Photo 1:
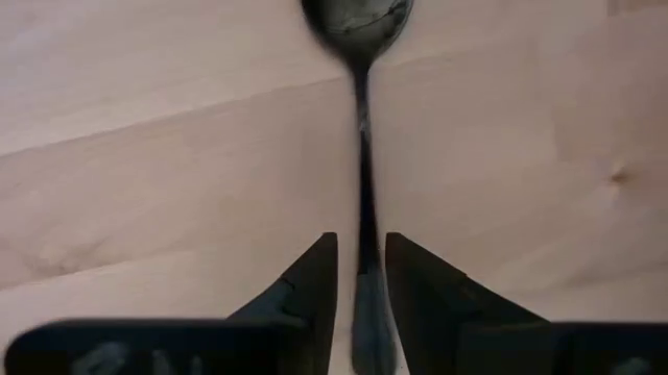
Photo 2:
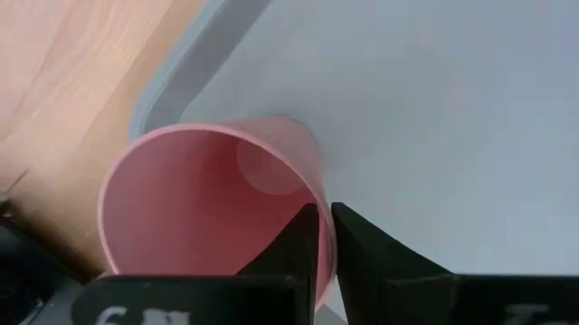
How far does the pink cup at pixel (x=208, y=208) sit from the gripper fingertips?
0.061 m
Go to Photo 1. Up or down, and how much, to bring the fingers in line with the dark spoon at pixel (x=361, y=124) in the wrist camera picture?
up by 0.033 m
